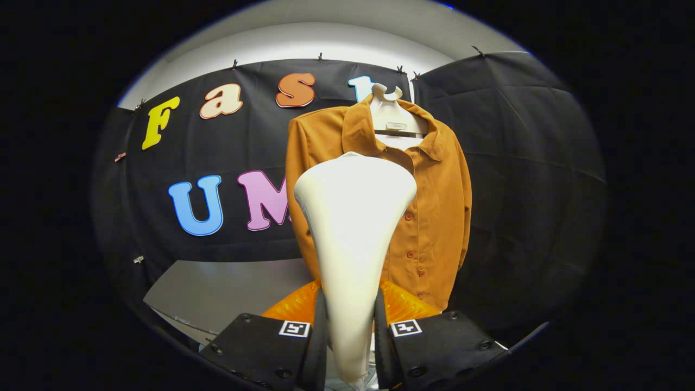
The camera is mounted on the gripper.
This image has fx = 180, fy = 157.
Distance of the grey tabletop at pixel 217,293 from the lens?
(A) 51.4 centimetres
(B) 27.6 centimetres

B

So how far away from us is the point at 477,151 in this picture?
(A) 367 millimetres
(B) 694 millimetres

B

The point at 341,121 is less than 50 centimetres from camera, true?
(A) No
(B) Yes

B

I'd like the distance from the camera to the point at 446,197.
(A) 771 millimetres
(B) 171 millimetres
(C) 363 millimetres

C

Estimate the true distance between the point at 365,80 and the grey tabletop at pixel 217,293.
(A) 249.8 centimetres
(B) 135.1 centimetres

B

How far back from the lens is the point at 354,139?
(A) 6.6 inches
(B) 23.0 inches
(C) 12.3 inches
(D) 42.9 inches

C

